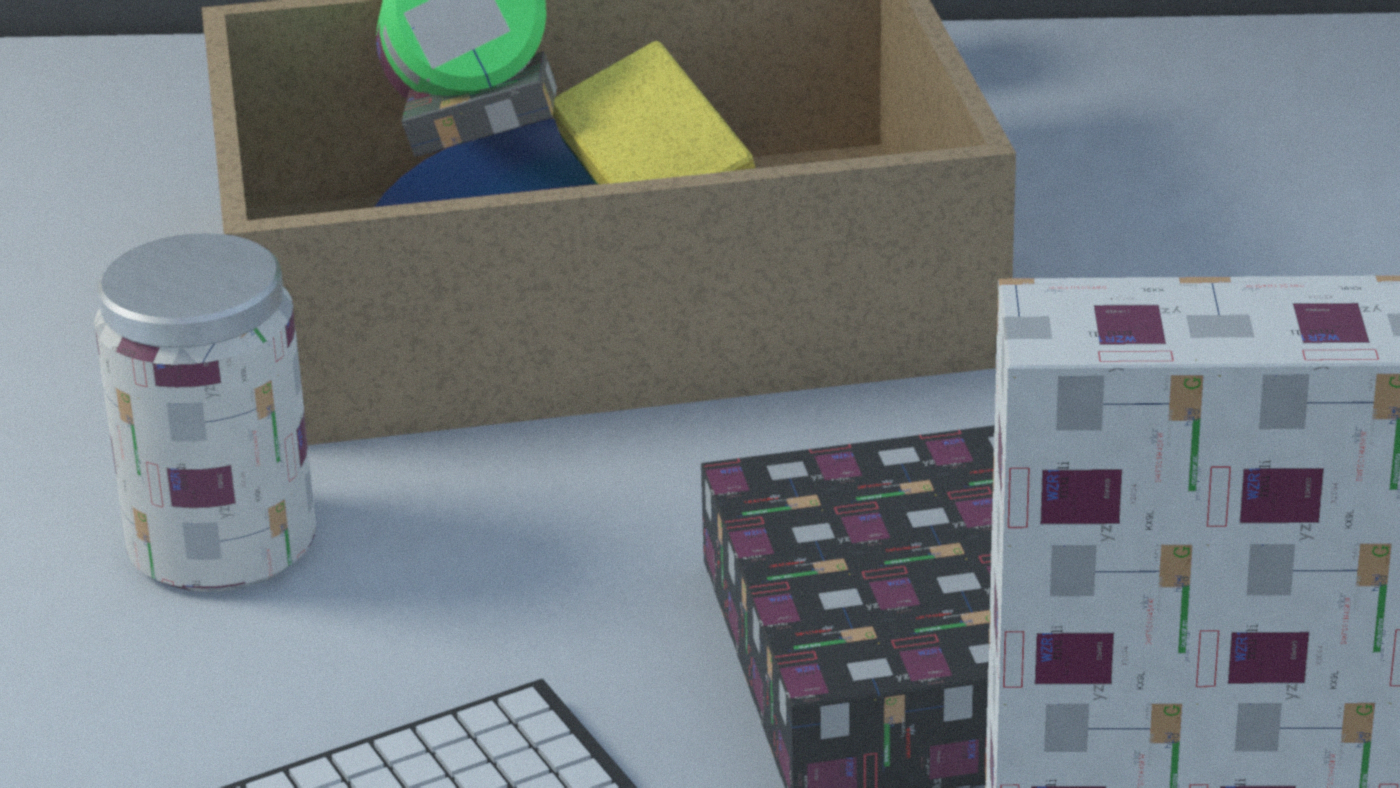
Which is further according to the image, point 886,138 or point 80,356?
point 886,138

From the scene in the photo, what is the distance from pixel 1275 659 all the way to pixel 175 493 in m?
0.55

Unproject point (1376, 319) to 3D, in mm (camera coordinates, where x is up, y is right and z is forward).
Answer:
(24, 221, 1050)

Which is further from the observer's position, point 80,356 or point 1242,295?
point 80,356

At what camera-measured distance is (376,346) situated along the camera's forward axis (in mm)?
1543

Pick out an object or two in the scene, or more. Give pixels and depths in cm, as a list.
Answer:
- sponge (645, 123): 162.6 cm

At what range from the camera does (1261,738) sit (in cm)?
110.5

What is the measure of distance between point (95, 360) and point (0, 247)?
0.14 m

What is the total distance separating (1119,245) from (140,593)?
1.863ft

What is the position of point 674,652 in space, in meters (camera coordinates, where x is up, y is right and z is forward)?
(-0.113, -0.011, 1.410)

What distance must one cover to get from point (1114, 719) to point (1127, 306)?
0.15 metres

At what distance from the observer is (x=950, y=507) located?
4.606 feet

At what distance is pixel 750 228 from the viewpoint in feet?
5.07

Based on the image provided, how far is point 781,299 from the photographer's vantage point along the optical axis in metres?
1.57

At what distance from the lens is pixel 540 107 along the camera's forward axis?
1.62 meters

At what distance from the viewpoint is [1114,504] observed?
105.7 cm

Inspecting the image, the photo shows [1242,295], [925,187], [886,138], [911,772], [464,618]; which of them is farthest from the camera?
[886,138]

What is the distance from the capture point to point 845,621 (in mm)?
1333
